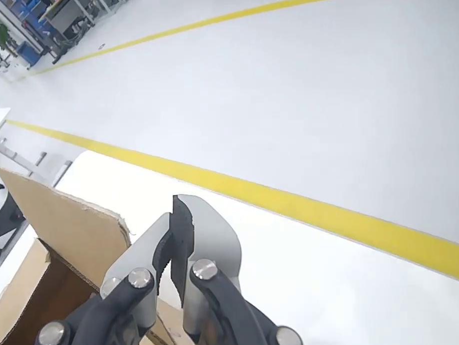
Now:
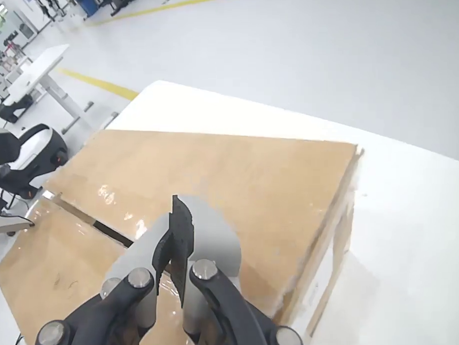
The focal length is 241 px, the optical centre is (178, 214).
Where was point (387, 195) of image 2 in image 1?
[251, 261]
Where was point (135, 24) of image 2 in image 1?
[77, 70]
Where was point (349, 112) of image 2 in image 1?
[273, 136]
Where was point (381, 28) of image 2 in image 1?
[291, 53]
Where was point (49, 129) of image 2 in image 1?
[4, 188]
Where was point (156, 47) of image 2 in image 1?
[99, 92]
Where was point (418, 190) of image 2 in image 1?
[273, 255]
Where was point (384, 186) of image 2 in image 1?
[250, 253]
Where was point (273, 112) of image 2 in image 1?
[173, 186]
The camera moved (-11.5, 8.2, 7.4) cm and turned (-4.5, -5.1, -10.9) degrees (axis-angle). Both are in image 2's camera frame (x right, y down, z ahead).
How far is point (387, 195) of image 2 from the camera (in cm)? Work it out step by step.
Same point in image 1: (251, 261)
Lens distortion: too large to triangulate
Depth by eye ≈ 25.7 cm
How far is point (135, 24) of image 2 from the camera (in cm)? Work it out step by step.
Same point in image 1: (77, 70)
Lens distortion: too large to triangulate
Depth by eye ≈ 313.3 cm
